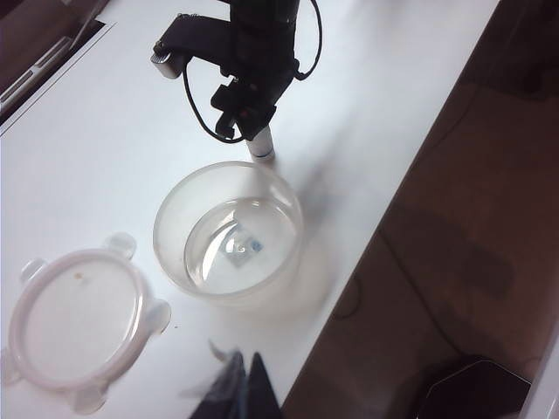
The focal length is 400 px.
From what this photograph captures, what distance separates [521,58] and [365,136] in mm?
1331

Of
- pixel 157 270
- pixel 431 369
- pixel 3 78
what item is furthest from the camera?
pixel 431 369

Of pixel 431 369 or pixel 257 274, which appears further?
pixel 431 369

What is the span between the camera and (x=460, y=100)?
1451 mm

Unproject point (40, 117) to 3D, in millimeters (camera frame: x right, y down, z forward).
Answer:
(-375, -142, 607)

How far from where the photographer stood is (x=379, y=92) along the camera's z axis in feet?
1.835

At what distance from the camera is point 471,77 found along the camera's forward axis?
1.492m

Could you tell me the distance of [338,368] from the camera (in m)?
1.096

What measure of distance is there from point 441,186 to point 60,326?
3.814 ft

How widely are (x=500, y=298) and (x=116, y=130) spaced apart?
3.518 feet

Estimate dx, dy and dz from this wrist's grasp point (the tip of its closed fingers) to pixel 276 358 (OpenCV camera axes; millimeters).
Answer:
(-2, 117, 321)

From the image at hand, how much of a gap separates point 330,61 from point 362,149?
0.543 ft

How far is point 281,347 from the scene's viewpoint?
0.420 meters

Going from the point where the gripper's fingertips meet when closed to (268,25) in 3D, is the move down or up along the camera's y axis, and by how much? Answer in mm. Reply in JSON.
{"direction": "up", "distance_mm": 187}

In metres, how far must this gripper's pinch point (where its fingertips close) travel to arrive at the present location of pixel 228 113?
0.304

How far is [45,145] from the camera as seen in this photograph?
1.904 ft

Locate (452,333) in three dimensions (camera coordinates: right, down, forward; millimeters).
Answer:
(455, 338, 1098)

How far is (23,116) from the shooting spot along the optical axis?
0.612m

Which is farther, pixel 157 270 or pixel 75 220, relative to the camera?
pixel 75 220

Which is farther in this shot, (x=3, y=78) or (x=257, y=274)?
(x=3, y=78)

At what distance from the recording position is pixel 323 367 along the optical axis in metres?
1.102

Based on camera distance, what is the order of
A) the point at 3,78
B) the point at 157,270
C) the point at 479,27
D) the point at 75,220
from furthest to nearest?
the point at 3,78, the point at 479,27, the point at 75,220, the point at 157,270

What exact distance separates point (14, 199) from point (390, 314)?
952 mm

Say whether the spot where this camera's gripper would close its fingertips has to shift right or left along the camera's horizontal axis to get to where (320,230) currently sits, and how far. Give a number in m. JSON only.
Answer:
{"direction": "right", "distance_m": 0.050}

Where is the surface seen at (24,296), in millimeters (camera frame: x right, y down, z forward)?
(-312, 102, 472)

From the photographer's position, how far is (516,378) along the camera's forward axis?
0.918 meters

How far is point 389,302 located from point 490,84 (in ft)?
2.994
